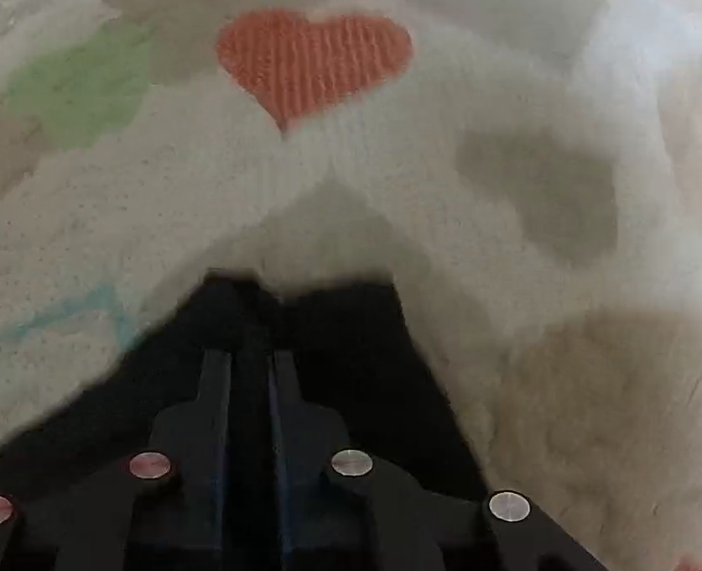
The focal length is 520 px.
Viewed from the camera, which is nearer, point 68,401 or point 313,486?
point 313,486

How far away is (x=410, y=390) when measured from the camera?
0.14 metres

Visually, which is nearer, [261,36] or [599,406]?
[599,406]

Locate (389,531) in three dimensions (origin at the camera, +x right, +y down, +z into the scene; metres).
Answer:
(0.007, 0.035, 0.069)

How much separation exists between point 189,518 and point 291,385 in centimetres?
4.2

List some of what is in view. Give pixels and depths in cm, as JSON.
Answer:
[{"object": "black cloth", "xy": [97, 425], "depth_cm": 13.0}]

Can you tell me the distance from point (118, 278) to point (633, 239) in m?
0.18

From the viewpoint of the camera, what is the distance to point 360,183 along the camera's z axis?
18.2cm

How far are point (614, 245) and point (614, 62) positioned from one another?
11.3cm

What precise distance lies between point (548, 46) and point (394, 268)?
0.15 m

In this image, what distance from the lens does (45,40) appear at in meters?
0.23

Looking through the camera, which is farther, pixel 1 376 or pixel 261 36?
pixel 261 36

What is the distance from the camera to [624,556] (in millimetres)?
119

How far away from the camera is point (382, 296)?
155mm

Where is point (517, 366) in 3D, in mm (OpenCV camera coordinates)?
(51, 25, 149)

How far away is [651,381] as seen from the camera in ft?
0.47

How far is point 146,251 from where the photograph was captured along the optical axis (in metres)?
0.17

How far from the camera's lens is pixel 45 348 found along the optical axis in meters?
0.15
